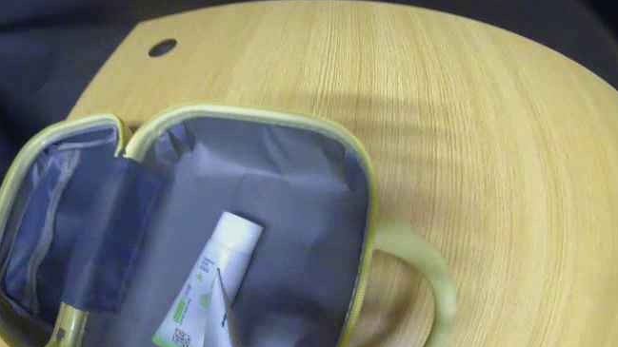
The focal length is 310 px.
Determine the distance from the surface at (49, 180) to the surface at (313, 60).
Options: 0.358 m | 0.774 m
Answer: 0.358 m
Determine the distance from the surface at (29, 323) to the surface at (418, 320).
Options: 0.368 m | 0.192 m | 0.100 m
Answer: 0.368 m
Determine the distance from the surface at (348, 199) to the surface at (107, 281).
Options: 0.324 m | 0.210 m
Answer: 0.210 m
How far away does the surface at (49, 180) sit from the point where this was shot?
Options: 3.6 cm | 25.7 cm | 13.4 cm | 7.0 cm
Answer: 25.7 cm
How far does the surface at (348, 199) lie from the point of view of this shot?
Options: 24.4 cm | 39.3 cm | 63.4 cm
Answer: 24.4 cm
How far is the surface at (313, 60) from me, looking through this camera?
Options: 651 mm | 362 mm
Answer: 362 mm
